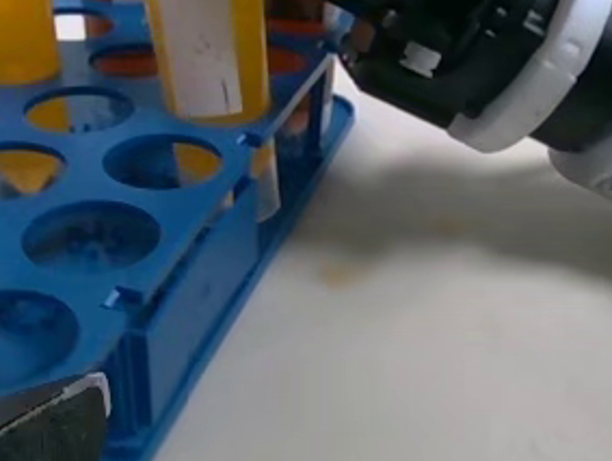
(1) Compute the depth of the spot at x=68, y=113 in camera coordinates.
Solution: 0.245 m
(2) Say the depth of the spot at x=526, y=232.
Solution: 0.276 m
(3) Depth reading at the spot at x=72, y=271?
Solution: 0.185 m
(4) please estimate depth for the spot at x=249, y=189
Solution: 0.225 m
(5) In three-dimensional space, how far apart are the spot at x=72, y=271 and the spot at x=249, y=189?
Solution: 0.057 m
(6) Tell me how far into the scene the spot at x=204, y=273 sits, measured from the camera.
Solution: 0.200 m
